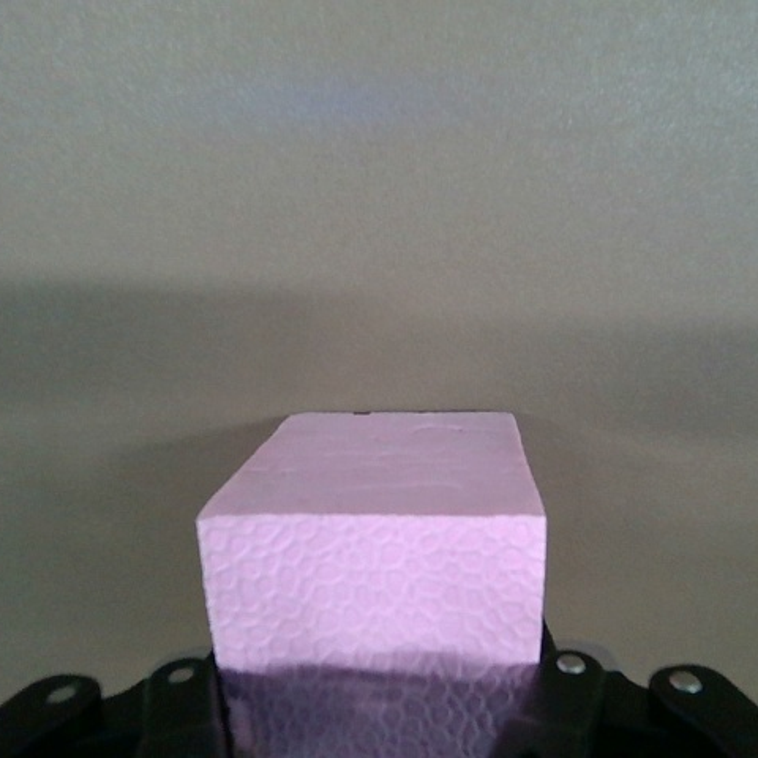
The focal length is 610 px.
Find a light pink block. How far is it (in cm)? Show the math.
Location: (375, 544)
Edge pixels: (199, 544), (544, 544)
Apparent size = 544 - 199 = 345 px
True size ≈ 5.7 cm
Distance = focal length * true size / apparent size = 610 * 5.7 / 345 = 10.1 cm
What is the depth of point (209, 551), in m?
0.102
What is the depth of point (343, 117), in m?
0.146
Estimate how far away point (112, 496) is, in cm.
16.8
